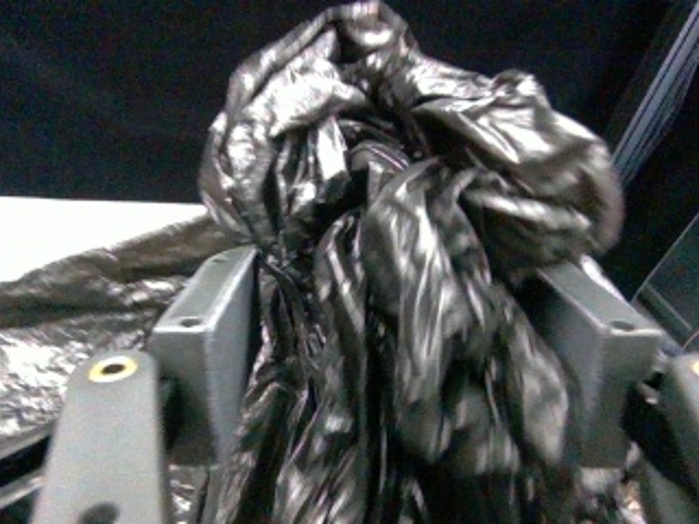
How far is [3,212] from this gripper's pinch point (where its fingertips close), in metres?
1.382

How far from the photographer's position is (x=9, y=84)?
1050mm

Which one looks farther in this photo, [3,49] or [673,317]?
[673,317]

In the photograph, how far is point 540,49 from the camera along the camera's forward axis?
124.0 centimetres

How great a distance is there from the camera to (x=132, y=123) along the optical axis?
1.167 metres

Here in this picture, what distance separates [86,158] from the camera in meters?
1.198

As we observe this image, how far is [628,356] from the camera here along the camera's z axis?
0.260 feet

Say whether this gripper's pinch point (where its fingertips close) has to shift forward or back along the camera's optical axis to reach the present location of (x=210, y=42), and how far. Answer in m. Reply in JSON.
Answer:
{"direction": "forward", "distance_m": 0.967}

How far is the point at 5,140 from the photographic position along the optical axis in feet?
3.694

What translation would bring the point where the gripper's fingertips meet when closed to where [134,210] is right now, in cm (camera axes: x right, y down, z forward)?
(-59.1, -14.6, 115.7)

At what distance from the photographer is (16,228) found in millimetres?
1136

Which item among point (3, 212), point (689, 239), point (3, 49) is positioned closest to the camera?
point (3, 49)

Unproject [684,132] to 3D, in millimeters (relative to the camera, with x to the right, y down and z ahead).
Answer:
(858, -333, 1237)

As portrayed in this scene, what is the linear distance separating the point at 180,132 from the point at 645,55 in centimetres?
120.3

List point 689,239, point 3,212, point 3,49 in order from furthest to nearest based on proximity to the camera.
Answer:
point 689,239, point 3,212, point 3,49

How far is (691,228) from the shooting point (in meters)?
1.273

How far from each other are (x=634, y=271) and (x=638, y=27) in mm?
664

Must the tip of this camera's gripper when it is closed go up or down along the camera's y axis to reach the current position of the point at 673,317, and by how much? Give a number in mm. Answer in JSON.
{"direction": "down", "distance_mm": 151}

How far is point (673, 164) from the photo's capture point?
1272mm

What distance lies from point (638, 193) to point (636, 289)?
0.924ft

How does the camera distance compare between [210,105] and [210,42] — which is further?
[210,105]

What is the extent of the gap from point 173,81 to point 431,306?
1.208 metres

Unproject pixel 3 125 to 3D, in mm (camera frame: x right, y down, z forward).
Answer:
(-832, -328, 1103)

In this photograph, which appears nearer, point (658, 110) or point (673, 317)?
point (658, 110)

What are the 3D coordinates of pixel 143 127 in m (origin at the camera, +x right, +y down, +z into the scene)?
(-0.524, -0.341, 1.181)

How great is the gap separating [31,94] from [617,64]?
4.891 ft

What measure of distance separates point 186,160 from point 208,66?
26.4cm
